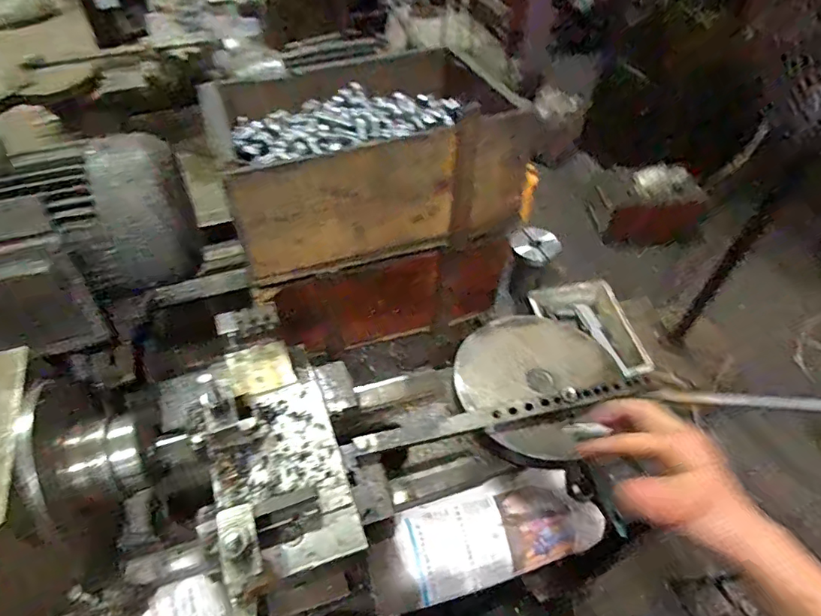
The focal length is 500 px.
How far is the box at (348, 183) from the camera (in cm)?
63.4
